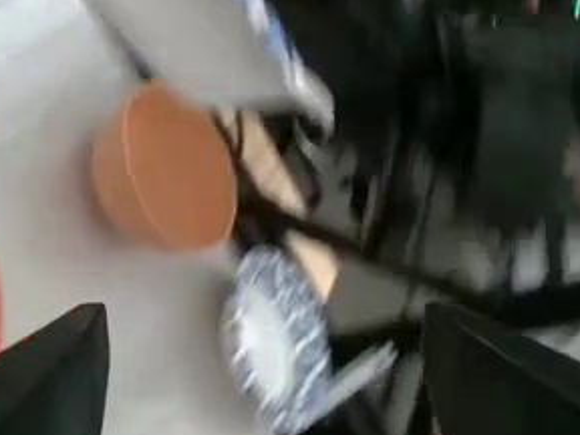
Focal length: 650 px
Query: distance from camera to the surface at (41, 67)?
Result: 560 millimeters
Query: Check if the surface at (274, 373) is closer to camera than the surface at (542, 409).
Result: No
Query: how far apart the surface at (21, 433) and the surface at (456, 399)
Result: 61 millimeters
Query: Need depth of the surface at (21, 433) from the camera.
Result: 67 millimeters
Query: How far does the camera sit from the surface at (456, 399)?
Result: 98 millimeters
